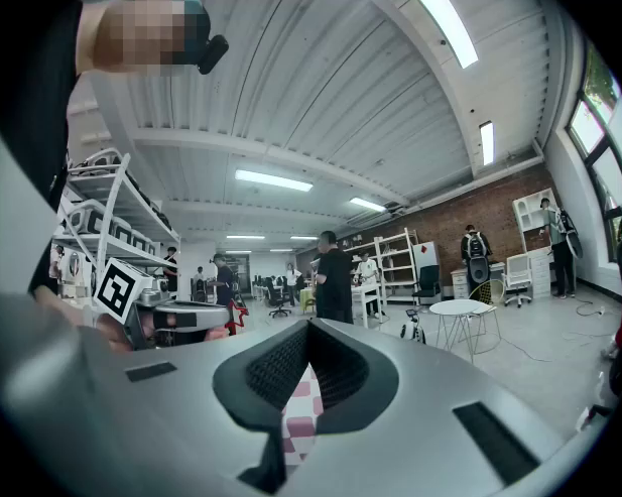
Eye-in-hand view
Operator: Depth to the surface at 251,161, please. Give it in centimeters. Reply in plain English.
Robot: The distance from the camera to the surface at 251,161 is 211.2 centimeters.
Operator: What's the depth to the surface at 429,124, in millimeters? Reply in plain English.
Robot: From where the picture was taken, the surface at 429,124 is about 1433 millimeters away.
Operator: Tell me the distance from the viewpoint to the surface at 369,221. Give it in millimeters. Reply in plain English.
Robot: The surface at 369,221 is at a depth of 4889 millimeters.
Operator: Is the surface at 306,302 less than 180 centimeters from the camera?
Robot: No.
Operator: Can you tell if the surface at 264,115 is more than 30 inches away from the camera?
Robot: Yes.
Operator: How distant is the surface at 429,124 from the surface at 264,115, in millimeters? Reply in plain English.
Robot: Going straight from the surface at 264,115 to the surface at 429,124 covers 2211 millimeters.
